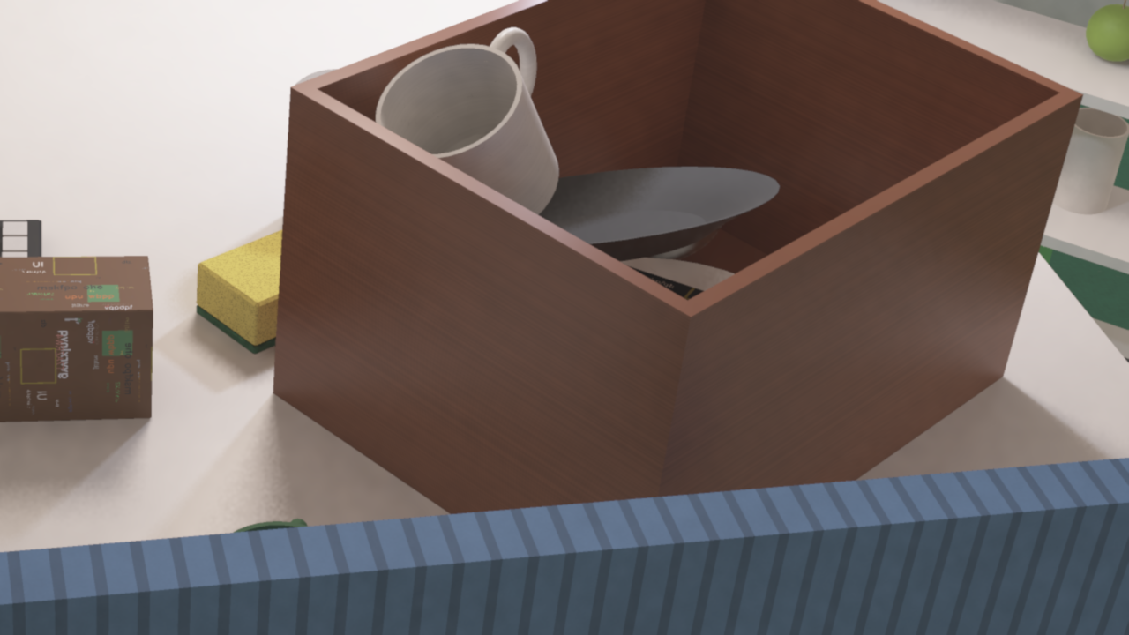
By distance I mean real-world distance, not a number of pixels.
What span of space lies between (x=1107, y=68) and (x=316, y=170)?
142.7cm

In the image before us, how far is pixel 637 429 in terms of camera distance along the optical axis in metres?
1.178

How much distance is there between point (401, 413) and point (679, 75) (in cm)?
39.2

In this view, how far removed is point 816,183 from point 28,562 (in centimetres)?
104.4

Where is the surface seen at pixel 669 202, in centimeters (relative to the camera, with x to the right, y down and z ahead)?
(6.6, -7.3, 139.4)

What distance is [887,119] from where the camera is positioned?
1.483 meters

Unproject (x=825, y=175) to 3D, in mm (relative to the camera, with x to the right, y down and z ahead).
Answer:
(182, -99, 1536)

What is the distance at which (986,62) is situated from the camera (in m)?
1.414

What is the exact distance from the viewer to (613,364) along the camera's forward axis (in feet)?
3.844

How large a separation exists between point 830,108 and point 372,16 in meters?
0.492

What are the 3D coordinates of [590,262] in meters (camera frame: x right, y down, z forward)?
(0.014, -0.029, 1.155)

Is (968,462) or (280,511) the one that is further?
(968,462)

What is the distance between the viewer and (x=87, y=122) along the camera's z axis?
5.395ft

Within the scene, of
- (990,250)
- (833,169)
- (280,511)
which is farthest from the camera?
(833,169)

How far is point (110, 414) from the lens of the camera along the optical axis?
1.347 metres

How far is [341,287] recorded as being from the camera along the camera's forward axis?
130.6 cm

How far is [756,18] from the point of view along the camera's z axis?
1.527 meters

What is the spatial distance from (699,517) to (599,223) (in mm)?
771

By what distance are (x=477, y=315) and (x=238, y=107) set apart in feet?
1.728

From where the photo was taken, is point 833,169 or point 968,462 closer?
point 968,462

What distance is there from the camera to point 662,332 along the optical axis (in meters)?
1.138

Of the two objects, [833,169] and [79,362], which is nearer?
[79,362]

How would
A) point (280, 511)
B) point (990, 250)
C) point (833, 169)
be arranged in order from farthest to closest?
point (833, 169)
point (990, 250)
point (280, 511)
